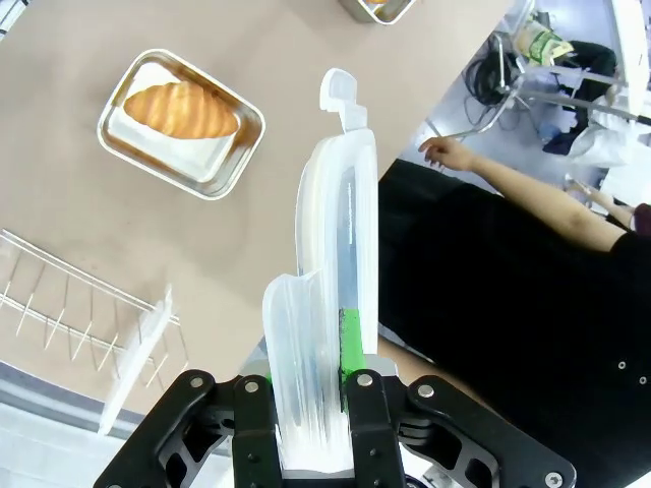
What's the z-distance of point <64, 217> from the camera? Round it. 38 centimetres
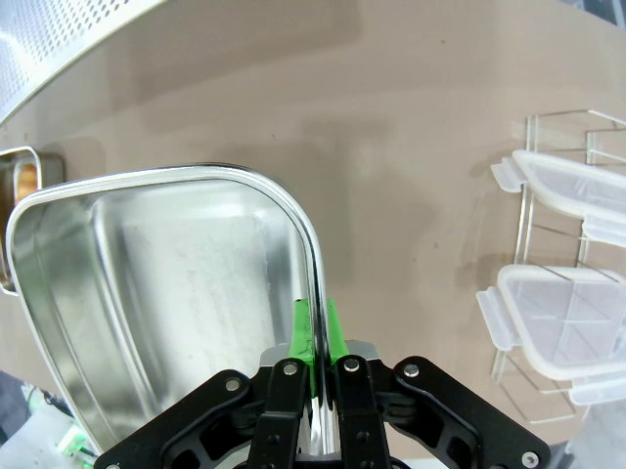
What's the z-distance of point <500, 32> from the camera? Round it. 29 centimetres
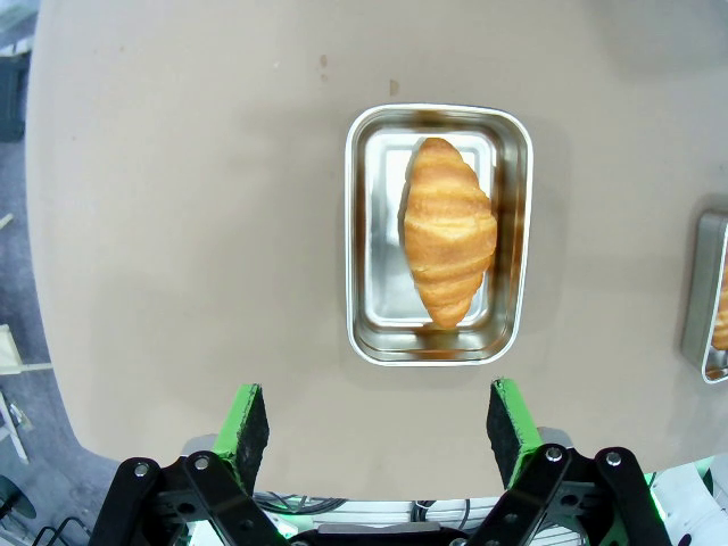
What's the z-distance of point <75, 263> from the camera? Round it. 34 centimetres
